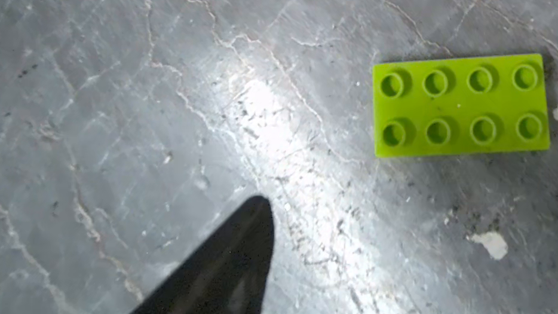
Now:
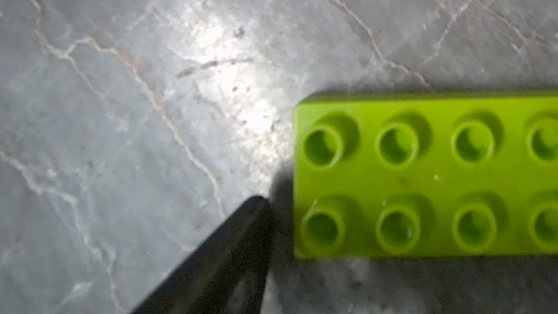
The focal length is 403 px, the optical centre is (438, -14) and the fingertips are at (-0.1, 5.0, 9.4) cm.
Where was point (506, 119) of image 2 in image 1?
[499, 68]
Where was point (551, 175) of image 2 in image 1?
[528, 99]
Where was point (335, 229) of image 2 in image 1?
[400, 136]
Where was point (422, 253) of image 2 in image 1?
[452, 150]
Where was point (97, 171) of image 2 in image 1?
[249, 116]
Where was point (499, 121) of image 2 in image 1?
[495, 69]
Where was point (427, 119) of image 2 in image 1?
[452, 70]
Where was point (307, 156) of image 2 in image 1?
[382, 91]
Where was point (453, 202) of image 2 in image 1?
[469, 118]
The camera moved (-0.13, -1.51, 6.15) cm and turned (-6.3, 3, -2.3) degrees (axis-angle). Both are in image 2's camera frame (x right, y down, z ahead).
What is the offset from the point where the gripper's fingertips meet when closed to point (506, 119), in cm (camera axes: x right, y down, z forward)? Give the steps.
In image 1: (499, 68)
Lens distortion: small
With the camera's turn undone = (499, 68) rotated by (6.3, -3, 2.3) degrees = (474, 24)
Parallax in y = 24 − 119 = -95 px
Pixels from centre = 24 − (-14) = 38 px
Depth = (focal length × move down − pixels from centre × move ahead) / parallax = (403 × (-1.51) − 38 × 6.15) / (-95) = (-608.53 − 233.7) / (-95) = -842.23 / (-95) = 8.9 cm
Right of the camera = (x − centre x) × depth / focal length = (506 − 438) × 8.9 / 403 = 1.5 cm
Down from the camera = (y − centre y) × depth / focal length = (119 − (-14)) × 8.9 / 403 = 2.9 cm
Offset = (right, down, depth) − fingertips = (1.5, 2.9, 8.9) − (-0.1, 5.0, 9.4) = (1.6, -2.1, -0.5) cm
If I closed now, would that point be between the fingertips? no
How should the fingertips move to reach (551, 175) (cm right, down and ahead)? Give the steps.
In image 1: (528, 99)
Lens distortion: small
With the camera's turn undone = (528, 99) rotated by (6.3, -3, 2.3) degrees = (501, 55)
Parallax in y = 55 − 175 = -120 px
Pixels from centre = 55 − (-14) = 69 px
Depth = (focal length × move down − pixels from centre × move ahead) / parallax = (403 × (-1.51) − 69 × 6.15) / (-120) = (-608.53 − 424.35) / (-120) = -1032.88 / (-120) = 8.6 cm
Right of the camera ≈ 2.4 cm
Down from the camera ≈ 3.8 cm
Offset = (right, down, depth) − fingertips = (2.4, 3.8, 8.6) − (-0.1, 5.0, 9.4) = (2.5, -1.2, -0.8) cm
If I closed now, would that point be between the fingertips? maybe
